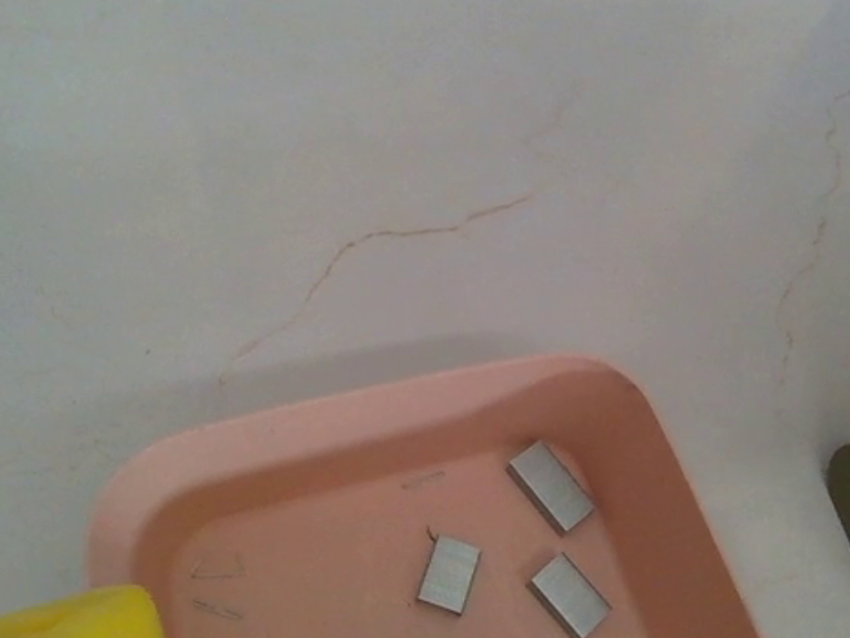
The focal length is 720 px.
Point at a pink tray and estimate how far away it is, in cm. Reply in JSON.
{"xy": [472, 388], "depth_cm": 18.4}
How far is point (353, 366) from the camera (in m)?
0.22
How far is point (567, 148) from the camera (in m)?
0.28
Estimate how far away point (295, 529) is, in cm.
19.1
